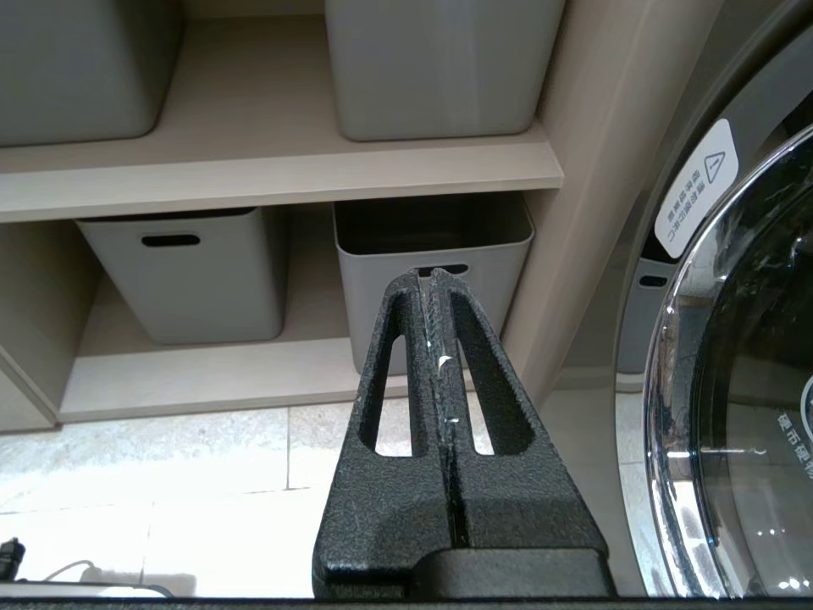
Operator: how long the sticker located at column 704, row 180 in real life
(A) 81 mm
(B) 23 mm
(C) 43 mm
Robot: (A)
